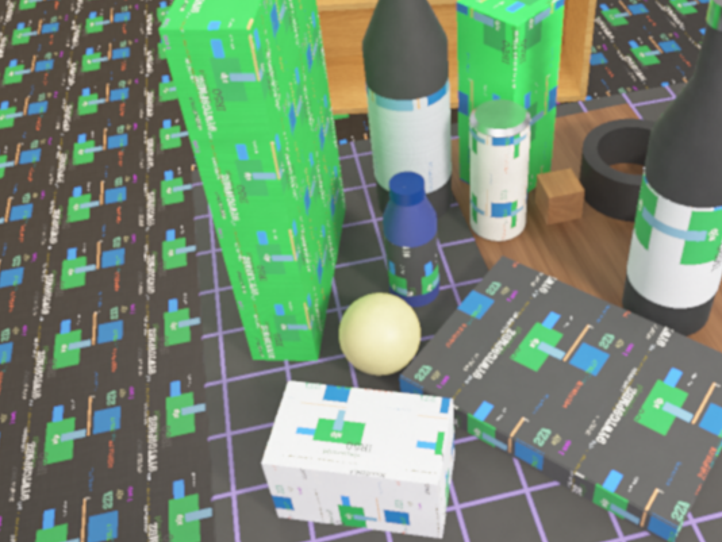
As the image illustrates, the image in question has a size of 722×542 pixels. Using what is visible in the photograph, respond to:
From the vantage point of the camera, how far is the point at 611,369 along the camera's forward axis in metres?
0.681

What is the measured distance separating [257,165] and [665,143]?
291 mm

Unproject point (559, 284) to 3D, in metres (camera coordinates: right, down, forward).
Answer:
(0.173, 0.012, 0.747)

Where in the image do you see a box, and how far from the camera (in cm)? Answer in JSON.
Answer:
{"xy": [510, 61], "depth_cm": 73.7}

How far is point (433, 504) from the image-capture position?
595 mm

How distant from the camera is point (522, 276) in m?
0.758

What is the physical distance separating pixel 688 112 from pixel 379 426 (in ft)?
1.011

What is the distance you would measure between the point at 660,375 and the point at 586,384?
0.196 ft

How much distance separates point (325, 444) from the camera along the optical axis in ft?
1.981

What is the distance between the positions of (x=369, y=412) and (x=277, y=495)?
8.8cm

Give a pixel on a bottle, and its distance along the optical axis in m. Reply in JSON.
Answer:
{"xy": [407, 70], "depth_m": 0.723}

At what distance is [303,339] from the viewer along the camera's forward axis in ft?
2.392

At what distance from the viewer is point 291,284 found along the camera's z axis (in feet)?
2.231

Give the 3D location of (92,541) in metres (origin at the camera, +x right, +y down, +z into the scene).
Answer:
(-0.397, 0.400, 1.341)

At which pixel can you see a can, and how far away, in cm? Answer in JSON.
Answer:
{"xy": [499, 169], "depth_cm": 75.7}

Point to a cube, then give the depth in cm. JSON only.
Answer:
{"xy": [559, 196], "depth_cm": 81.1}

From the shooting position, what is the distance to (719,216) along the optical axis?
2.054 ft

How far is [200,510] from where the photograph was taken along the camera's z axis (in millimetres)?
1357
